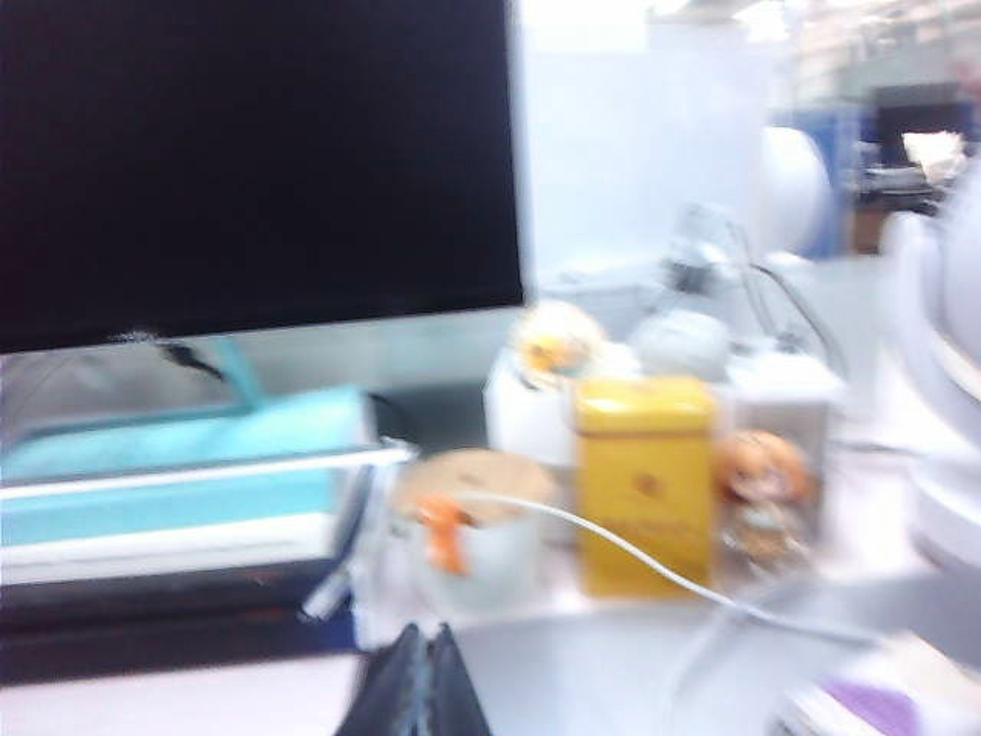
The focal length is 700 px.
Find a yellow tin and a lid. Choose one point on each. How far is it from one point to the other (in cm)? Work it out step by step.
Yellow tin: pixel (646, 428), depth ≈ 42.2 cm
Lid: pixel (662, 402), depth ≈ 42.7 cm
Gap across the image ≈ 1.9 cm
Depth gap = 42.7 − 42.2 = 0.5 cm
Straight-line distance = √(gap across the image² + depth gap²) = √(1.9² + 0.5²) = 2.0 cm
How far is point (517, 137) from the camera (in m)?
0.464
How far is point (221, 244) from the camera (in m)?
0.467
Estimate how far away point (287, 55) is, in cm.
43.6
